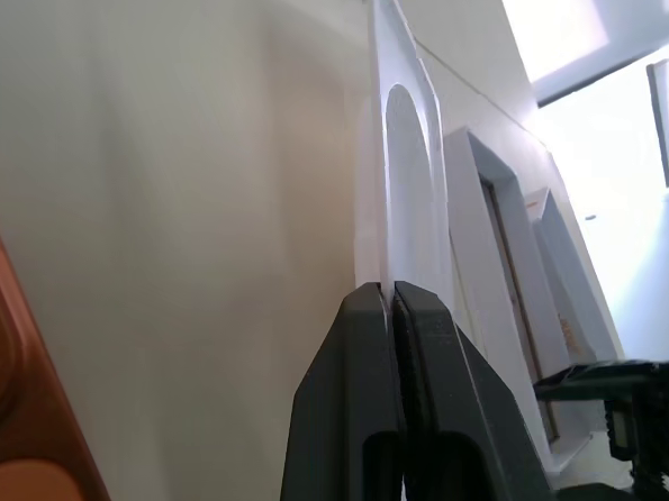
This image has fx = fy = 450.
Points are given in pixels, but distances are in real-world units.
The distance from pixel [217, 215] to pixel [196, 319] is 2.9 cm.
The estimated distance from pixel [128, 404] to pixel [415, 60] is 15.7 cm.
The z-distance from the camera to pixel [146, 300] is 9.6 cm.
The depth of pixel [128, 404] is 8.5 cm.
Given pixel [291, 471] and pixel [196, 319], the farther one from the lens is pixel [196, 319].
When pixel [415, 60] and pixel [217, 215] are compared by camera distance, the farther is pixel [415, 60].
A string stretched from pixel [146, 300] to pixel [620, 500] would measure 25.4 cm.
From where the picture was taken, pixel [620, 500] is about 22.0 cm away.
